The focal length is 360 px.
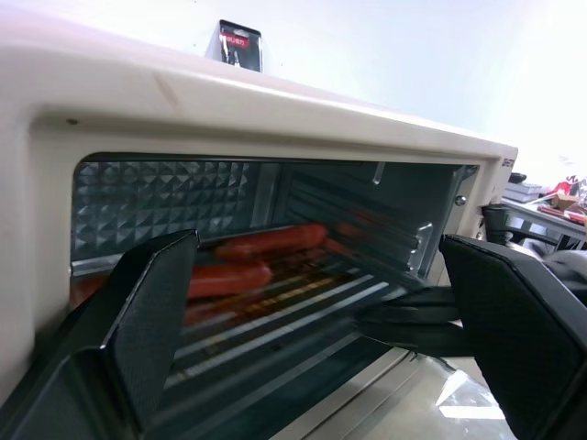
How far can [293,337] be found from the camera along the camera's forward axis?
0.276 meters

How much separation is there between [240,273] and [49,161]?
10.18 inches

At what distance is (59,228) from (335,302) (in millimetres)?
301

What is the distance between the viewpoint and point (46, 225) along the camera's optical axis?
0.072 m

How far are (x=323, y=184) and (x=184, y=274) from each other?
315mm

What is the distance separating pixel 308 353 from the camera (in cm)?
26.1

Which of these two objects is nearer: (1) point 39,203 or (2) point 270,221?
(1) point 39,203

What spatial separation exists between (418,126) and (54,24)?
13.1cm

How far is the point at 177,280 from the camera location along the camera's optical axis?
0.085m

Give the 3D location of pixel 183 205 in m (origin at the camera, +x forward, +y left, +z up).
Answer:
(0.355, 0.107, 0.015)

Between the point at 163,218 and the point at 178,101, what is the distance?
0.281m

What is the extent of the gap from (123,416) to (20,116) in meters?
0.056

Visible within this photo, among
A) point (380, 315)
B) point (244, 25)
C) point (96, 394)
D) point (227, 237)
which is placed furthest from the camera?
point (244, 25)

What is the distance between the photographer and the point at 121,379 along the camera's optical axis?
6.1cm

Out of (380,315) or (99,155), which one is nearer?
(99,155)

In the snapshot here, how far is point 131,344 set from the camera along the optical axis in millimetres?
64

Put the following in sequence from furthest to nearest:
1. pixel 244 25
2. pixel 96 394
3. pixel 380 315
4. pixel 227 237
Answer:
pixel 244 25
pixel 227 237
pixel 380 315
pixel 96 394

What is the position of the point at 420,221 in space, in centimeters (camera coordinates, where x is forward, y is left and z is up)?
(30.0, -10.6, 0.0)

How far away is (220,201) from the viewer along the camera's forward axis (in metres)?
0.384

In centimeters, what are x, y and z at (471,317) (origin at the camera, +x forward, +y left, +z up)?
(8.6, -4.3, -2.3)

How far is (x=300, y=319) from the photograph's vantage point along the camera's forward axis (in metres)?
0.308

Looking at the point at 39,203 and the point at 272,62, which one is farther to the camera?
the point at 272,62

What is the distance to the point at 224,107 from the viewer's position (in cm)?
8.8
